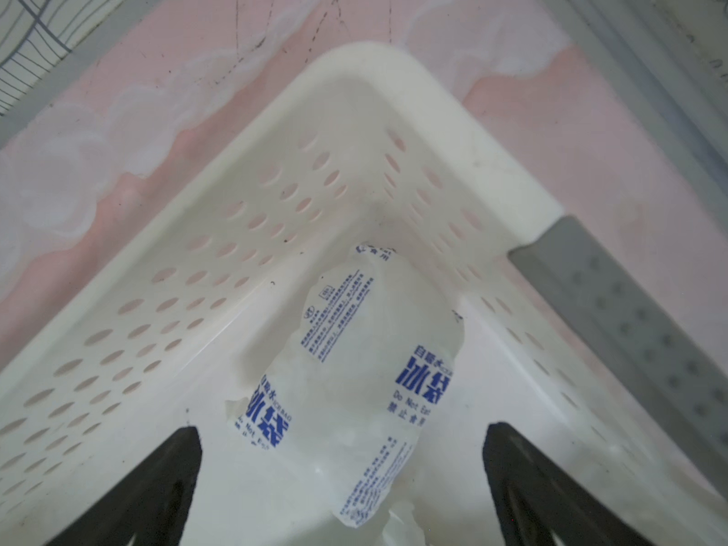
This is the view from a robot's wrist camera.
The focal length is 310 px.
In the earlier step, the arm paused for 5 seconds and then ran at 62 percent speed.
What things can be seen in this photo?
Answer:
There is a white plastic basket with holes, an ice pack inside it, a pink and white surface, part of a wire rack and two dark gripper fingers.
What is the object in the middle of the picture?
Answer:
It is an ice pack.
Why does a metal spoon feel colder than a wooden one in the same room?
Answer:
Metal conducts heat away from your hand faster than wood does.
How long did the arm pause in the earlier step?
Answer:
5 seconds
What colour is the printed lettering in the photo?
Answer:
The printed lettering is blue.
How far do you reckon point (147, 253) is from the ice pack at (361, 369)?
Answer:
About 8.1 cm.
